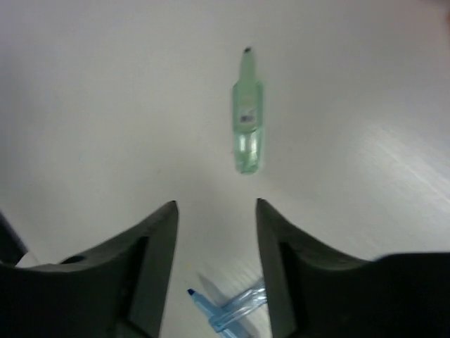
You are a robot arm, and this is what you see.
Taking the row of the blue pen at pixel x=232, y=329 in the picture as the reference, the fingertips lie above it.
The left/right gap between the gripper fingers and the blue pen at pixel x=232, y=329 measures 0.4 in right.
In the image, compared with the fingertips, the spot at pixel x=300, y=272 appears lower.
